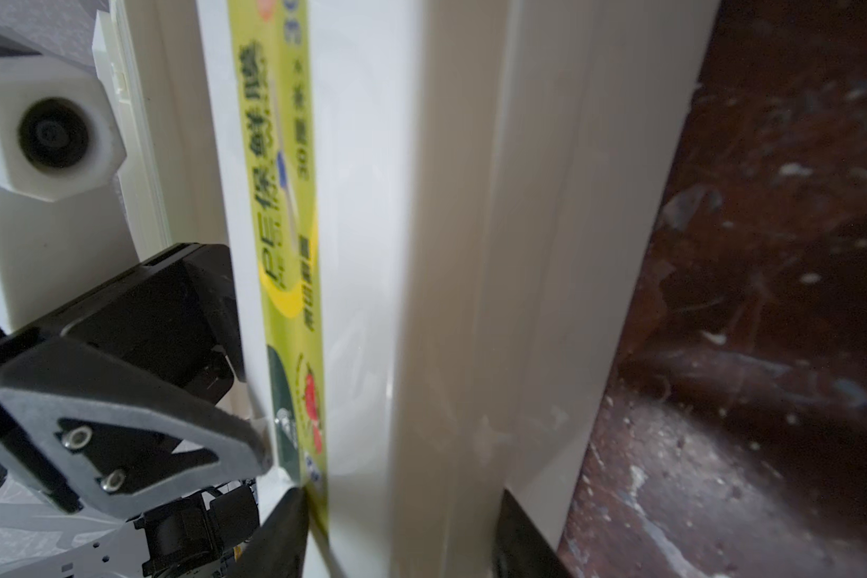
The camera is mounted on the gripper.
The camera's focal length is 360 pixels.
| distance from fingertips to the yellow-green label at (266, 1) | 10 centimeters |
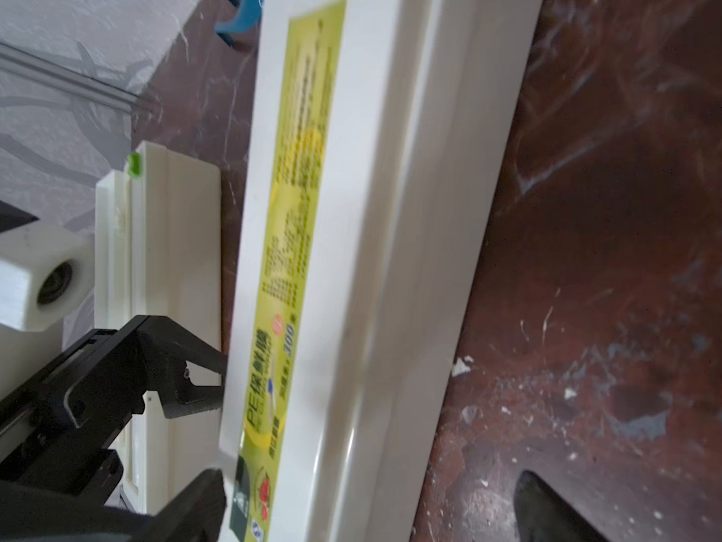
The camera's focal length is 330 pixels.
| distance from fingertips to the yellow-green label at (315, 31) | 14 centimeters |
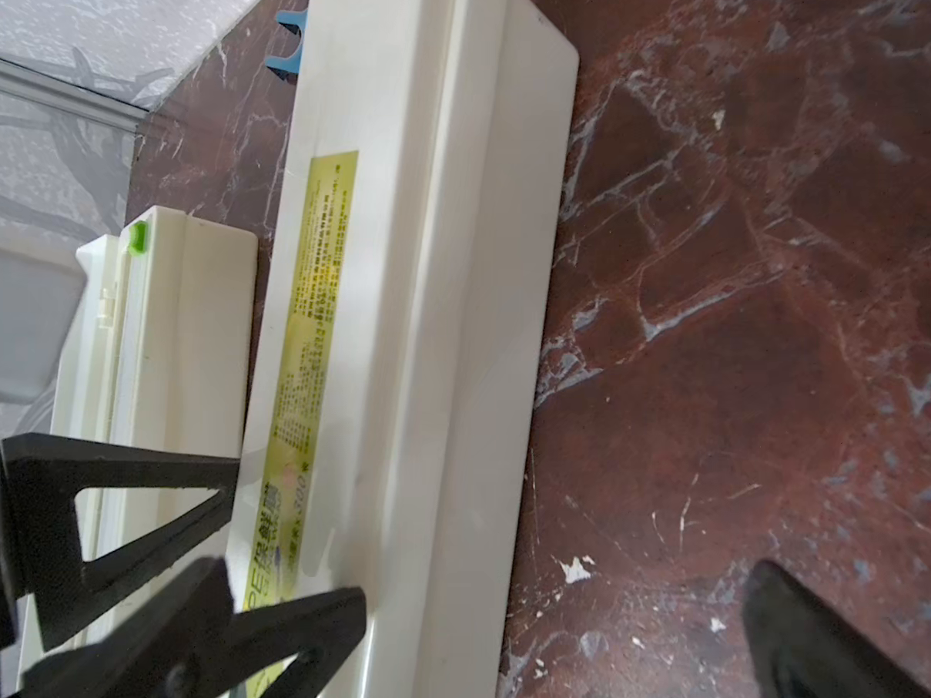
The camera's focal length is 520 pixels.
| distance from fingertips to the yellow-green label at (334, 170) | 14 centimeters |
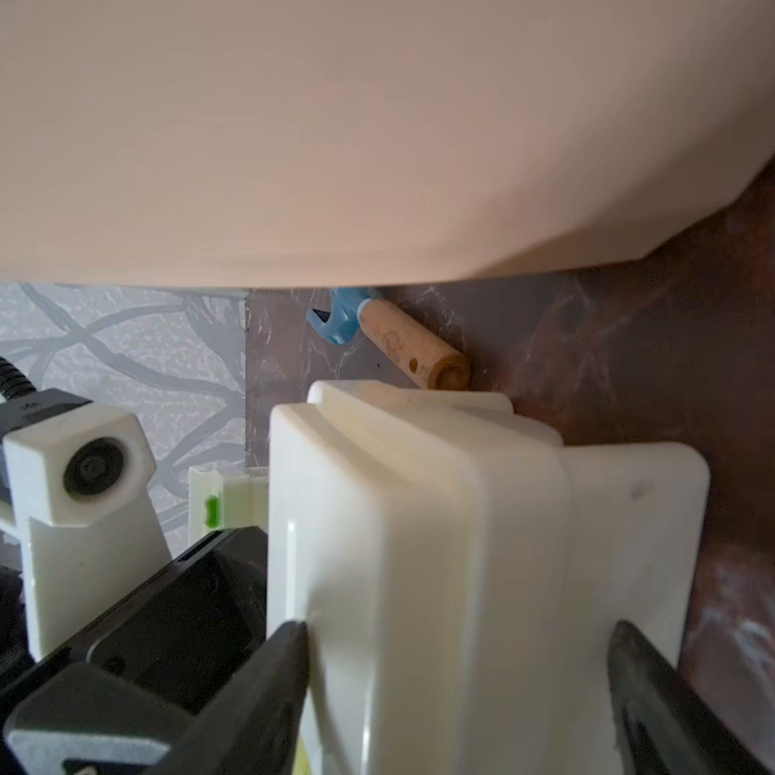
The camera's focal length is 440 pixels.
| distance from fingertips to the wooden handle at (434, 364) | 11 centimeters |
